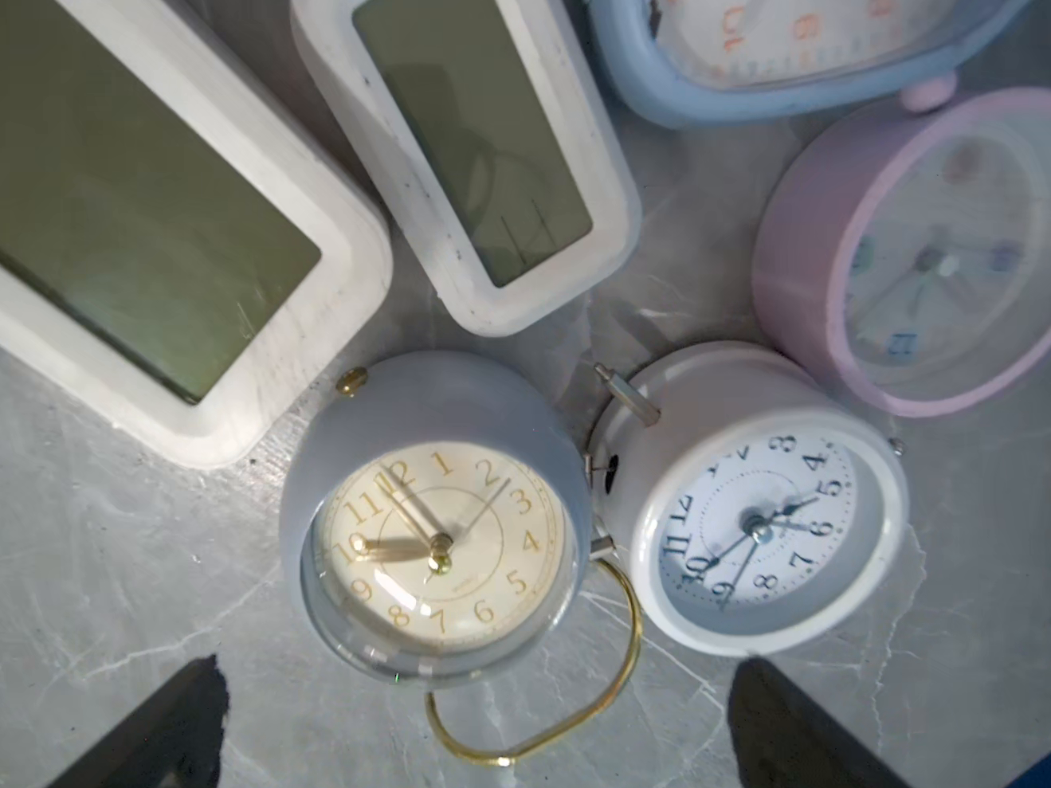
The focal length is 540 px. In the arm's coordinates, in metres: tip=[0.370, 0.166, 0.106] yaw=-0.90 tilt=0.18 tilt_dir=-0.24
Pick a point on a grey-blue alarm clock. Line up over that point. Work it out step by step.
Grey-blue alarm clock: at (440, 528)
Going straight down, the gripper lands at: (456, 523)
Error right in the image ≈ -0.004 m
Error up in the image ≈ 0.000 m
Image right, in the arm's axes = (cos(yaw), sin(yaw)) = (cos(-0.90), sin(-0.90)) = (0.622, -0.783)
Image up, in the arm's axes = (-sin(yaw), cos(yaw)) = (0.783, 0.622)
Move = error right × image right + error up × image up = -0.004 × (0.622, -0.783) + 0.000 × (0.783, 0.622) = (-0.002, 0.003) m
Target = tip + move = (0.370, 0.166) + (-0.002, 0.003) = (0.368, 0.169) m
Length of the move = √((-0.002)² + 0.003²) = 0.004 m
Already lined up (within 0.02 m)? 0.004 < 0.02, so yes
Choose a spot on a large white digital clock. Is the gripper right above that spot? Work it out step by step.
Large white digital clock: at (45, 164)
Going straight down, the gripper lands at: (456, 523)
Error right in the image ≈ -0.076 m
Error up in the image ≈ 0.082 m
Image right, in the arm's axes = (cos(yaw), sin(yaw)) = (cos(-0.90), sin(-0.90)) = (0.622, -0.783)
Image up, in the arm's axes = (-sin(yaw), cos(yaw)) = (0.783, 0.622)
Move = error right × image right + error up × image up = -0.076 × (0.622, -0.783) + 0.082 × (0.783, 0.622) = (0.017, 0.111) m
Target = tip + move = (0.370, 0.166) + (0.017, 0.111) = (0.387, 0.277) m
Length of the move = √(0.017² + 0.111²) = 0.112 m
Lined up (within 0.02 m)? 0.112 ≥ 0.02, so no
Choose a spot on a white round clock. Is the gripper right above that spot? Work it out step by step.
White round clock: at (754, 515)
Going straight down, the gripper lands at: (456, 523)
Error right in the image ≈ 0.091 m
Error up in the image ≈ -0.008 m
Image right, in the arm's axes = (cos(yaw), sin(yaw)) = (cos(-0.90), sin(-0.90)) = (0.622, -0.783)
Image up, in the arm's axes = (-sin(yaw), cos(yaw)) = (0.783, 0.622)
Move = error right × image right + error up × image up = 0.091 × (0.622, -0.783) + (-0.008) × (0.783, 0.622) = (0.050, -0.076) m
Target = tip + move = (0.370, 0.166) + (0.050, -0.076) = (0.420, 0.090) m
Length of the move = √(0.050² + (-0.076)²) = 0.091 m
Lined up (within 0.02 m)? 0.091 ≥ 0.02, so no
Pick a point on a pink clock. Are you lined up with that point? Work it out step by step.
Pink clock: at (928, 248)
Going straight down, the gripper lands at: (456, 523)
Error right in the image ≈ 0.140 m
Error up in the image ≈ 0.062 m
Image right, in the arm's axes = (cos(yaw), sin(yaw)) = (cos(-0.90), sin(-0.90)) = (0.622, -0.783)
Image up, in the arm's axes = (-sin(yaw), cos(yaw)) = (0.783, 0.622)
Move = error right × image right + error up × image up = 0.140 × (0.622, -0.783) + 0.062 × (0.783, 0.622) = (0.136, -0.071) m
Target = tip + move = (0.370, 0.166) + (0.136, -0.071) = (0.506, 0.095) m
Length of the move = √(0.136² + (-0.071)²) = 0.153 m
Lined up (within 0.02 m)? 0.153 ≥ 0.02, so no
